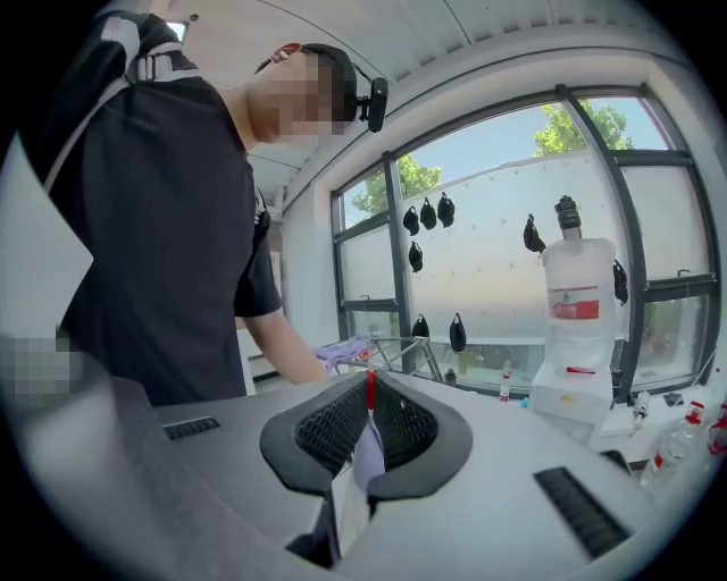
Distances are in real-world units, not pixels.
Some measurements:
the spot at x=402, y=178–the spot at x=483, y=302 distance - 132 centimetres
Distance (the spot at x=525, y=264, the spot at x=343, y=236) - 178 centimetres
camera-nearest of the spot at x=382, y=177 and the spot at x=483, y=302 - the spot at x=483, y=302
distance camera to the spot at x=342, y=308 - 205 centimetres
viewer distance to the spot at x=402, y=178 - 147 centimetres
direct distance the spot at x=377, y=240–the spot at x=342, y=308 - 91 centimetres
